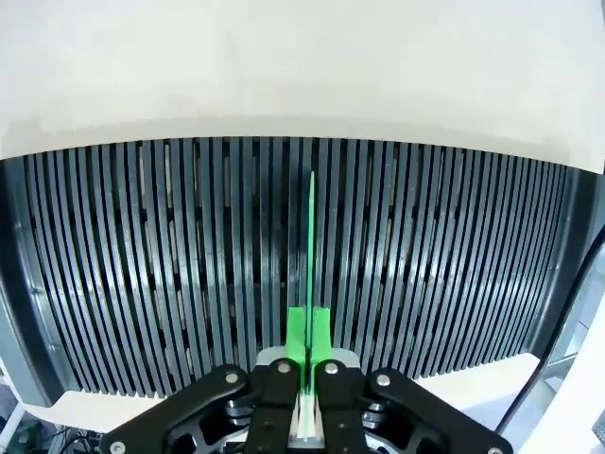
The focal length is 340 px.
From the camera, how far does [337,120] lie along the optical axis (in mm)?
195

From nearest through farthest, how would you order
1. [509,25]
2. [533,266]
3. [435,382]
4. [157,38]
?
[157,38]
[509,25]
[533,266]
[435,382]

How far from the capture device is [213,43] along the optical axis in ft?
0.554

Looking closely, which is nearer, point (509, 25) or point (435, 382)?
point (509, 25)

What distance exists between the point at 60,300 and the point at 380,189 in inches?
8.52

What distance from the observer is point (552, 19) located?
0.186 metres

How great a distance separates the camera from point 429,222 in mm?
205

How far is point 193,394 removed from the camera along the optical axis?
0.089m

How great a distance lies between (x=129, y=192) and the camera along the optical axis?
6.79 inches

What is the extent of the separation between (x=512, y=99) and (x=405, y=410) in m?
0.235

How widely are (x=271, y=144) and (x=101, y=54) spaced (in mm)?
122

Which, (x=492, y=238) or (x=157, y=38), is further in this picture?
(x=492, y=238)

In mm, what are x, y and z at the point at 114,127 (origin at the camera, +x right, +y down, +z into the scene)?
(-112, -66, 174)

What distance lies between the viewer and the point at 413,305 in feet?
0.732

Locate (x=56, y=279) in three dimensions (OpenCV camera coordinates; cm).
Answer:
(-15.6, 2.7, 17.5)

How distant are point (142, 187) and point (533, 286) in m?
0.302

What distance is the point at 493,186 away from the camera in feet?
0.666
